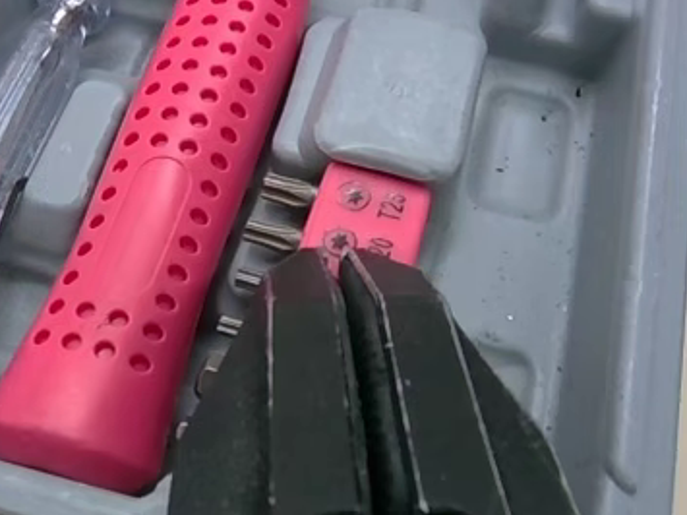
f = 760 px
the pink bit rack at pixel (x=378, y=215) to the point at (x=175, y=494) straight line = 6.0 centimetres.
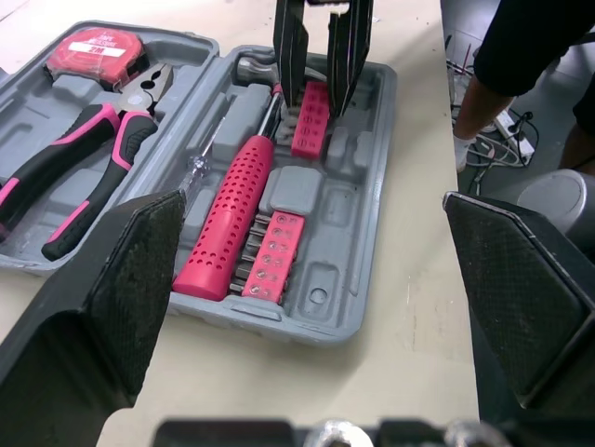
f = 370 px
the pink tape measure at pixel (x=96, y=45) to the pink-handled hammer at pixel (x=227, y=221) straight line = 18.7 centimetres.
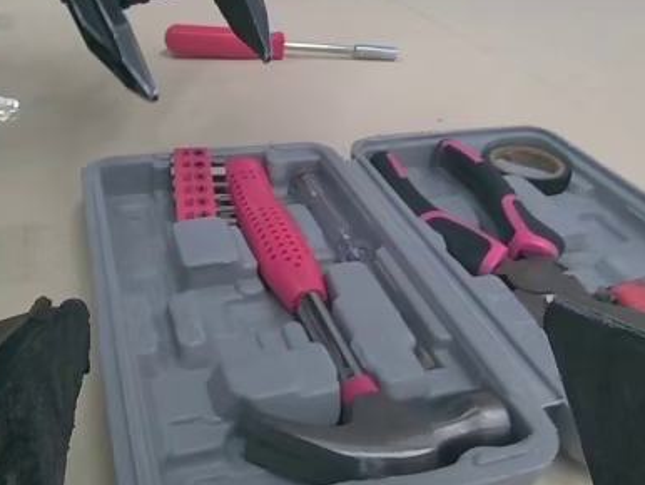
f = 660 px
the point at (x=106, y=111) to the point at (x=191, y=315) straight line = 21.3 centimetres.
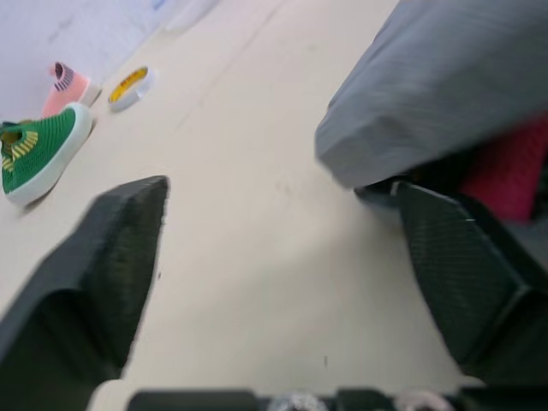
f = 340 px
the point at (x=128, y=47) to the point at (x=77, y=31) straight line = 9.2 centimetres.
